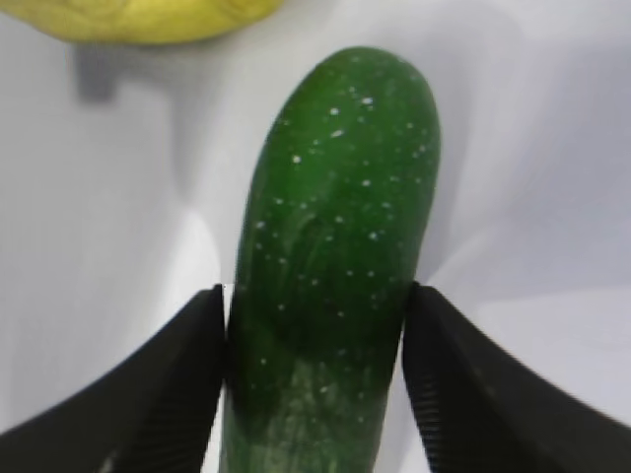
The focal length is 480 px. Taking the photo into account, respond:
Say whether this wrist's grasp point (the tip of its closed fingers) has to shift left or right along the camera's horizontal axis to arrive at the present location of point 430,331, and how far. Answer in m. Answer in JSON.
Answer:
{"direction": "right", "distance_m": 0.024}

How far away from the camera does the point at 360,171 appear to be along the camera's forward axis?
98 millimetres

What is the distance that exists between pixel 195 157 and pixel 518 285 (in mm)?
102

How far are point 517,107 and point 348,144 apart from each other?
61 millimetres

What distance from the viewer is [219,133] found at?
0.454ft

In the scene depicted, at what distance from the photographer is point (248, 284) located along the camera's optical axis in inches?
4.22

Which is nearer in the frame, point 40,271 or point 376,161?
point 376,161

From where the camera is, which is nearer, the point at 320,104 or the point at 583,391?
the point at 320,104

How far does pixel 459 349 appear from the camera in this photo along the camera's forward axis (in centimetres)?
8.7

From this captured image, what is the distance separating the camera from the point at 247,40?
5.20 inches

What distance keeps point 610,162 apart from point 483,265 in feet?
0.15

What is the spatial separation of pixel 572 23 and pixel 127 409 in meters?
0.14

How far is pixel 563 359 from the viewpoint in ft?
0.49

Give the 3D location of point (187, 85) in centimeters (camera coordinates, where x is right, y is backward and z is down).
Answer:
(-3.6, -13.6, -3.7)

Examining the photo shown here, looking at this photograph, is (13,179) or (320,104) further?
(13,179)

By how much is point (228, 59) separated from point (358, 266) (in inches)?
2.80

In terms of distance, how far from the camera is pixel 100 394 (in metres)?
0.07

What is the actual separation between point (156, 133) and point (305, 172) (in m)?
0.06

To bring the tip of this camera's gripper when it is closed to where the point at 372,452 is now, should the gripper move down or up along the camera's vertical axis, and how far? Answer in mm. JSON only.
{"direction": "down", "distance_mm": 31}

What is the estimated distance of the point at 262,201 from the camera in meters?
0.10

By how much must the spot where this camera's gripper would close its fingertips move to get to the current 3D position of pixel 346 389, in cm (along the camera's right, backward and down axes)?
(0.7, 1.5, 1.2)

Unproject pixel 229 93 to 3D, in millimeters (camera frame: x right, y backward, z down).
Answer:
(-25, -136, -35)

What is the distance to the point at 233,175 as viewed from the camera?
14.1 cm

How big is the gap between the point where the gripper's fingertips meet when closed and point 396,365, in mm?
45

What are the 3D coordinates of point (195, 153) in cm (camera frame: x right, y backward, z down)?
(-3.5, -14.0, -1.9)
